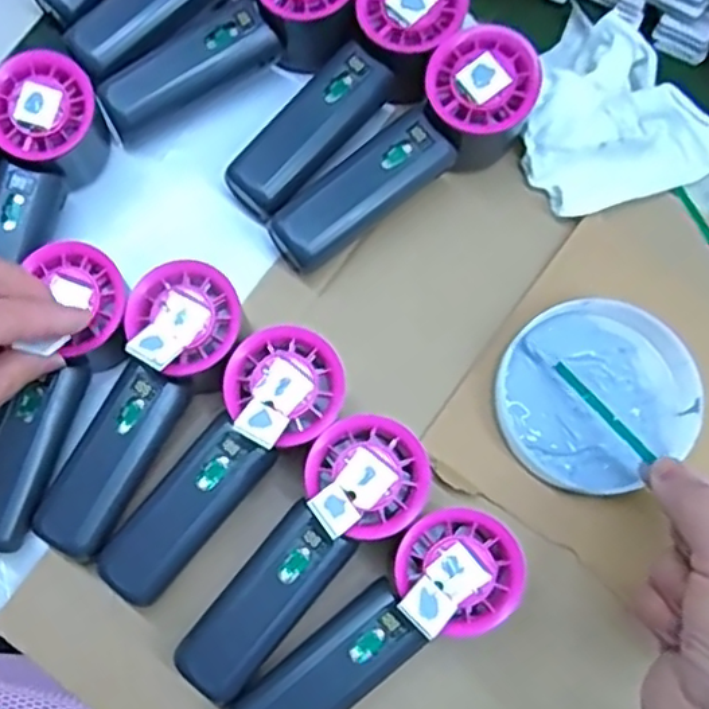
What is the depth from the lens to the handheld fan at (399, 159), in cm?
40.6
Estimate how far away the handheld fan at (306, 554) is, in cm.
36.7
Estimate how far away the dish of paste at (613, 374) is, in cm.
39.8
